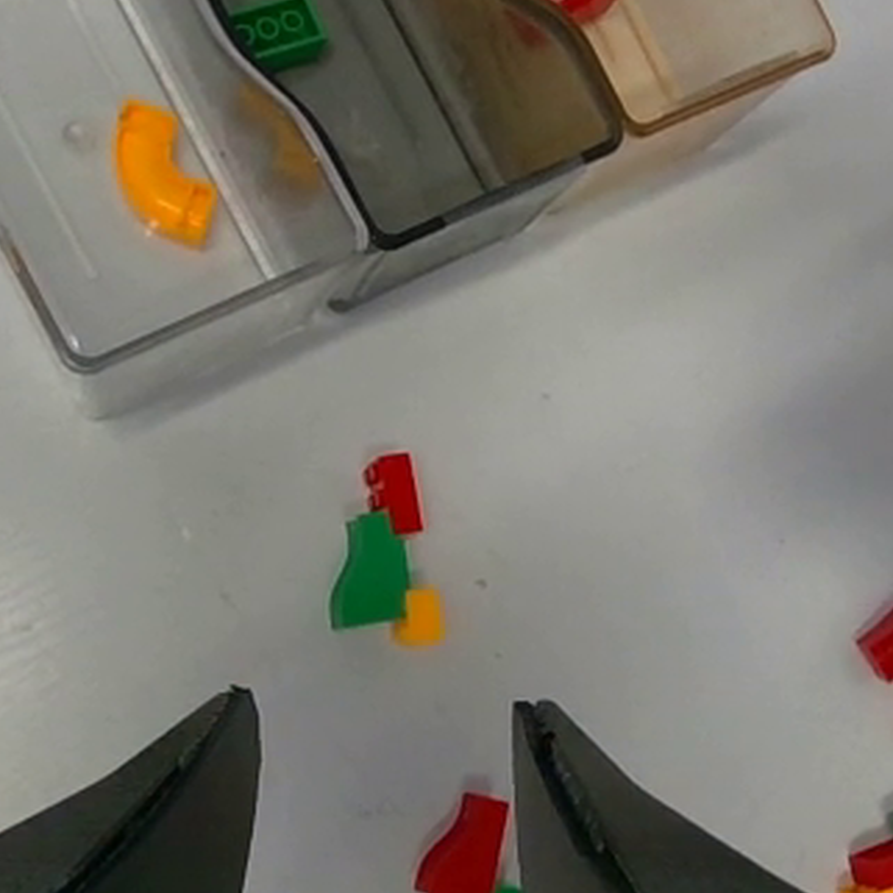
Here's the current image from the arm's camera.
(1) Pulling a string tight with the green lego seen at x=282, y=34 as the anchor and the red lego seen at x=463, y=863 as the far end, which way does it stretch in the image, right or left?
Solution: right
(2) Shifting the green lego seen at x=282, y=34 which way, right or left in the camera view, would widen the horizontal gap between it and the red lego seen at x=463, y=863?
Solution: left
